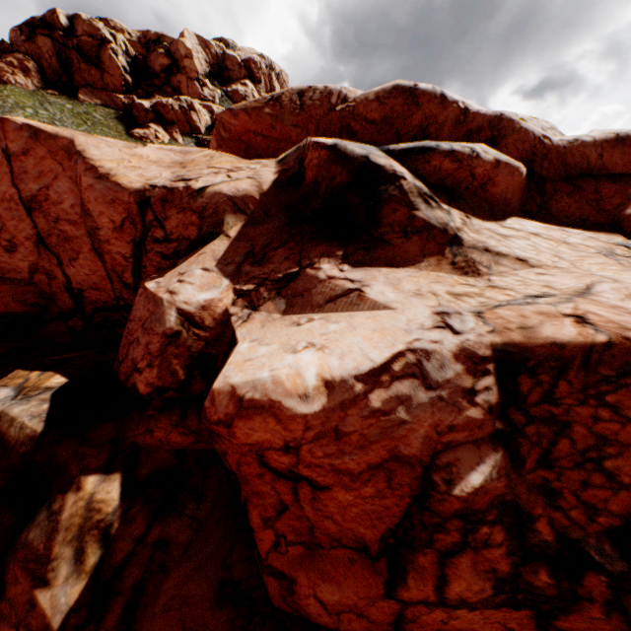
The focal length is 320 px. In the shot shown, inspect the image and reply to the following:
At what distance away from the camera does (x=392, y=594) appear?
6.89 metres

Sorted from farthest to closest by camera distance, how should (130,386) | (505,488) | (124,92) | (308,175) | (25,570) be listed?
(124,92)
(308,175)
(130,386)
(25,570)
(505,488)

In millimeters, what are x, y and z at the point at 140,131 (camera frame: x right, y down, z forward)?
(-28376, -29815, 51156)

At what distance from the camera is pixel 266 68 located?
249ft

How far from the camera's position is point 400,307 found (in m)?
9.59

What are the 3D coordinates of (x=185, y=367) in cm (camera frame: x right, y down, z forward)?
(-421, 168, 1025)

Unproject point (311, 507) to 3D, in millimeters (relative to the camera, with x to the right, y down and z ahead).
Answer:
(-108, 4649, 7648)

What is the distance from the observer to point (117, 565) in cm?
786

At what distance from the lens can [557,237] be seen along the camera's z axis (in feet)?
44.2

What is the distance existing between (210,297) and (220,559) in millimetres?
7738

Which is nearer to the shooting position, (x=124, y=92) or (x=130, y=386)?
(x=130, y=386)

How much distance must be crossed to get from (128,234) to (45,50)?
57.9 m

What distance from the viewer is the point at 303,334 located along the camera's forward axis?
368 inches

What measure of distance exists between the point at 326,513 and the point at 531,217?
54.7 ft

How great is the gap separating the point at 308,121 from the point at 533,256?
1585 cm

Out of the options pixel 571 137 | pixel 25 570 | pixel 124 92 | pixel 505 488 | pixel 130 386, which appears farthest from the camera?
pixel 124 92

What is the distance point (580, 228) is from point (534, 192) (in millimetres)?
2953

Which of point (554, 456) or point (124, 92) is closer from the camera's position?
point (554, 456)

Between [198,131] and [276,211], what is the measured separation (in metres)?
55.1

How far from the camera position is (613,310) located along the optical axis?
7.77m

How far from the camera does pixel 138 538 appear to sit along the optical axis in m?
8.32

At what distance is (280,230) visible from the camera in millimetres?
14266

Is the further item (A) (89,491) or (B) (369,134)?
(B) (369,134)
